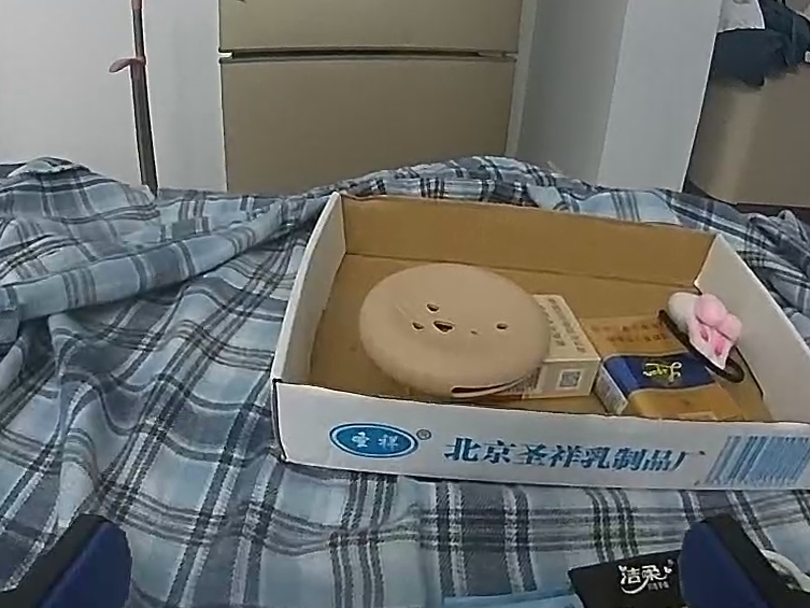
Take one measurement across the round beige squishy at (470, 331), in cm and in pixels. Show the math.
Real span ≈ 8.1 cm
Opposite edges: (358, 324), (550, 337)
Apparent span = sqrt((550 - 358)^2 + (337 - 324)^2) = 192 px
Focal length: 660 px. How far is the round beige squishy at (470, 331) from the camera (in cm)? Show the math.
Distance from the camera = focal length * real span / apparent span = 660 * 8.1 / 192 = 27.8 cm
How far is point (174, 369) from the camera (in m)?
0.287
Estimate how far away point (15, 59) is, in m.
1.324
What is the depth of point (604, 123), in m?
1.327
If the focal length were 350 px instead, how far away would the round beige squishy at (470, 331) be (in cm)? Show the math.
Distance from the camera = focal length * real span / apparent span = 350 * 8.1 / 192 = 14.8 cm
